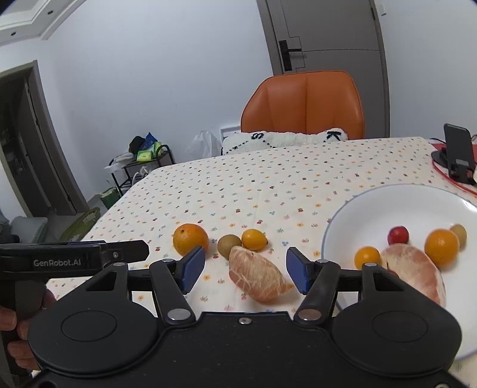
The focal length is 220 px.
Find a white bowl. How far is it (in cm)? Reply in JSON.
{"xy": [363, 223], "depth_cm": 20.8}
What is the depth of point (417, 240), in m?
0.182
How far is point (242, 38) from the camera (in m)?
1.338
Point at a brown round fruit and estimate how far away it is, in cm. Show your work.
Location: (227, 241)
Endpoints: (220, 253), (236, 235)
Apparent size = sqrt((236 - 220)^2 + (253 - 235)^2) = 24 px
Actual size: about 2.6 cm
Distance = focal length * actual size / apparent size = 220 * 2.6 / 24 = 23.8 cm
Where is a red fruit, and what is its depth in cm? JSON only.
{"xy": [398, 235], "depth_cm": 17.5}
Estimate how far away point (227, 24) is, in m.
1.285
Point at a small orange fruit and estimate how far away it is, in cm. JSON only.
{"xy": [187, 236], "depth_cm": 24.0}
